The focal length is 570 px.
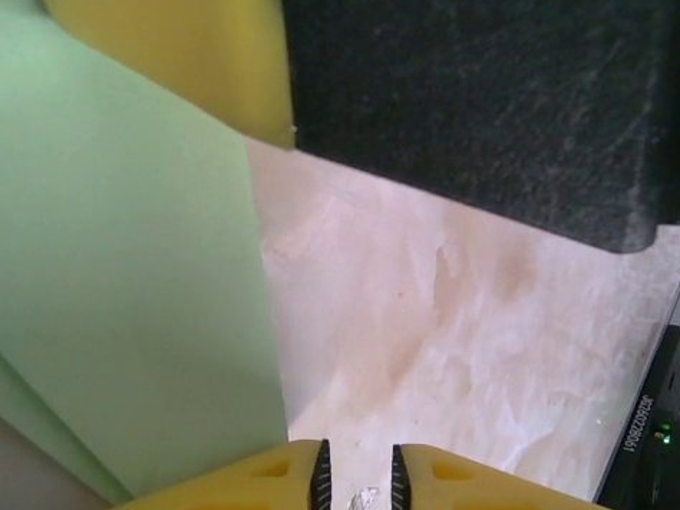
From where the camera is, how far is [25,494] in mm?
70

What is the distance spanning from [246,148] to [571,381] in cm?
18.4

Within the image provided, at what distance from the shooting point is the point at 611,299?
257 millimetres

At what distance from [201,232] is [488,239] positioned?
0.10 metres

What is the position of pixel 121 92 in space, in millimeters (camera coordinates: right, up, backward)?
(-29, 21, -76)

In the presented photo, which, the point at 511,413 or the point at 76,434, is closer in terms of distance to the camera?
the point at 76,434

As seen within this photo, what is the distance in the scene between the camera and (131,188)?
78mm

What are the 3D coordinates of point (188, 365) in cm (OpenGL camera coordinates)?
(-2.3, -1.7, -8.7)

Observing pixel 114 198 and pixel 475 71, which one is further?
pixel 114 198

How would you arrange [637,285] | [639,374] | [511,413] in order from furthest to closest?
[639,374] → [637,285] → [511,413]

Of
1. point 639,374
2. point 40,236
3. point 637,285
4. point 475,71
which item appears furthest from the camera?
point 639,374

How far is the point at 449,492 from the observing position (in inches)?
2.80

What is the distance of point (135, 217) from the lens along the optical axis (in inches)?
3.09

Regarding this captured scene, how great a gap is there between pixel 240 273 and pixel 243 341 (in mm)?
11

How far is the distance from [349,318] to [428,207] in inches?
1.41

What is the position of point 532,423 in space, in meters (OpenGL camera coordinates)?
(0.068, -0.059, -0.195)

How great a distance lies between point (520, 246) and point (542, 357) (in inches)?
1.88

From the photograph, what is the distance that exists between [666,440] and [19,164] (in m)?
0.33

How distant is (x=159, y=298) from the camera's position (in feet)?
0.27

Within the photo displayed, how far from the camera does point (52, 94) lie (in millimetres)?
69

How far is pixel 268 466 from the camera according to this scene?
81mm

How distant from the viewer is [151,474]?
0.08m

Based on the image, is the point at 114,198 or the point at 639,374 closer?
the point at 114,198
